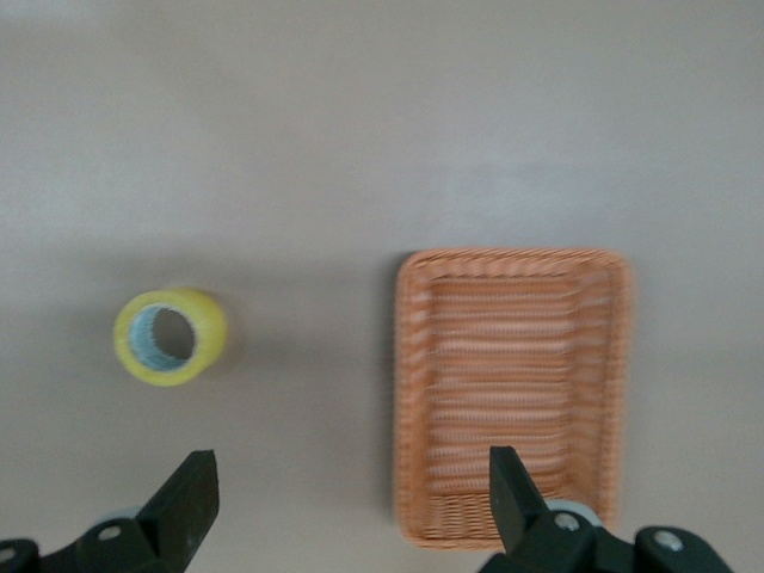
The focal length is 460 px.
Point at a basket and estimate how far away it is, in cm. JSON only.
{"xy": [513, 334], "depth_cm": 54.5}
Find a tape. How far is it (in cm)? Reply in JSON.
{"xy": [152, 364], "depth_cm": 52.7}
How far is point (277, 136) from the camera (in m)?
0.530
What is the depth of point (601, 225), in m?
0.534
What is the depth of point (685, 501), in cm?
56.9
